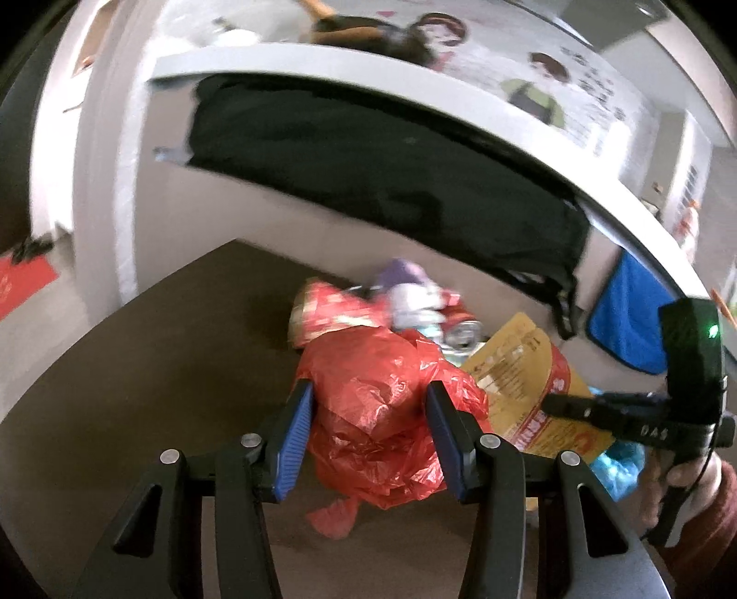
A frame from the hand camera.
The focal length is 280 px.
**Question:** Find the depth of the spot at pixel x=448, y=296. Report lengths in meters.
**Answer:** 0.389

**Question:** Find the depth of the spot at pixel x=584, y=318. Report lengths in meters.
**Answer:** 0.386

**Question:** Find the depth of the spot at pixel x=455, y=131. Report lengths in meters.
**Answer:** 0.309

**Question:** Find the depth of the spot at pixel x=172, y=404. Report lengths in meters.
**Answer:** 0.176

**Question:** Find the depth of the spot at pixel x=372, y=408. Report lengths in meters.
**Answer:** 0.101

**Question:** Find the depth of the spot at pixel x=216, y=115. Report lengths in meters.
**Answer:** 0.329

